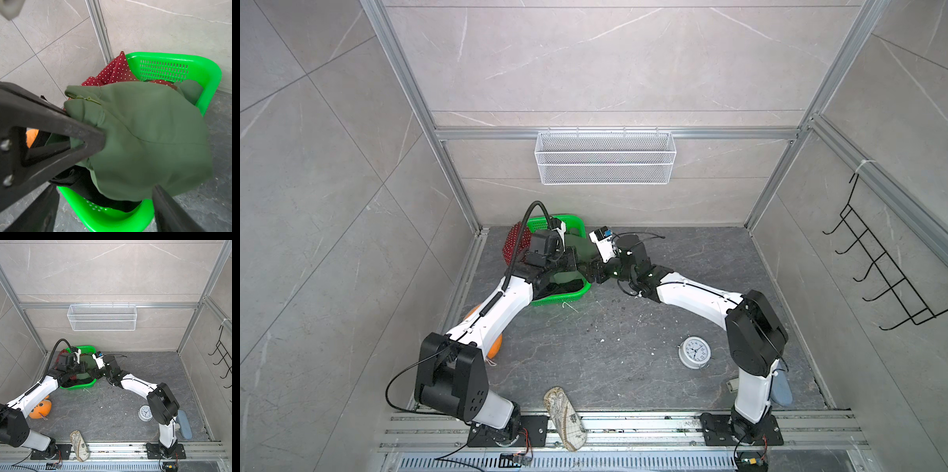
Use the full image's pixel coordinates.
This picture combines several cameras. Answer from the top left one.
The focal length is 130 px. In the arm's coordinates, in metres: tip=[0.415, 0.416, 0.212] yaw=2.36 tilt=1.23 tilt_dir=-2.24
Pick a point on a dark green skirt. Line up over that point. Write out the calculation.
Dark green skirt: at (147, 140)
Going straight down, the gripper lands at: (139, 223)
Gap right in the picture: about 0.037 m
Gap up in the picture: about 0.047 m
Picture right, in the arm's axes = (cos(yaw), sin(yaw)) = (cos(2.36), sin(2.36)) = (-0.710, 0.704)
Picture up, in the arm's axes = (-sin(yaw), cos(yaw)) = (-0.704, -0.710)
Move = gap right * picture right + gap up * picture up = 0.037 * (-0.710, 0.704) + 0.047 * (-0.704, -0.710) = (-0.059, -0.007) m
New position = tip + move = (0.415, 0.416) + (-0.059, -0.007) = (0.356, 0.409) m
Length of the move = sqrt((-0.059)^2 + (-0.007)^2) = 0.059 m
Already lined up (within 0.02 m)? 0.059 >= 0.02, so no
